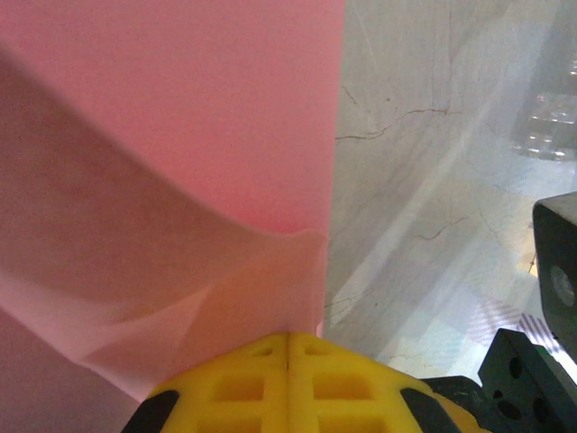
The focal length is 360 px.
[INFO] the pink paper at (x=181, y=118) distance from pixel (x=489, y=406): 4.4 inches
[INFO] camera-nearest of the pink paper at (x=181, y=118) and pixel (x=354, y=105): the pink paper at (x=181, y=118)
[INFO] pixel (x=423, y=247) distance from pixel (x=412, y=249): 0.4 inches
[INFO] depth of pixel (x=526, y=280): 16.2 inches
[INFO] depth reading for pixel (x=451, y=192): 5.6 inches
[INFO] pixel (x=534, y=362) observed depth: 4.5 inches
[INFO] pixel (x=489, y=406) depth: 4.0 inches
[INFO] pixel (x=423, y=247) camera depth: 5.6 inches
